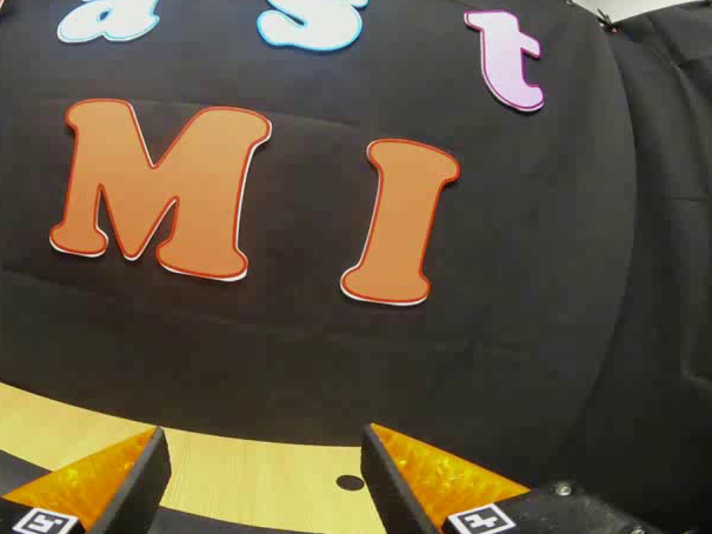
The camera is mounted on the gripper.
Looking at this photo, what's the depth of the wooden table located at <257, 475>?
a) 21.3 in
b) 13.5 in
a
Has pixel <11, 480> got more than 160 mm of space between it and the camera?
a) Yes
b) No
a
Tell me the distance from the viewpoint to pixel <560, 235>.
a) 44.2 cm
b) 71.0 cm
b
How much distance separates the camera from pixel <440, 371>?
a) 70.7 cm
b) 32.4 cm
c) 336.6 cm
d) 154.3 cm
a
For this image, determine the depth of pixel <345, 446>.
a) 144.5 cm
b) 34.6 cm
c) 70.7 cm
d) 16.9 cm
c
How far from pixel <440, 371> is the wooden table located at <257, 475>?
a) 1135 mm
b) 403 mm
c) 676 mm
b
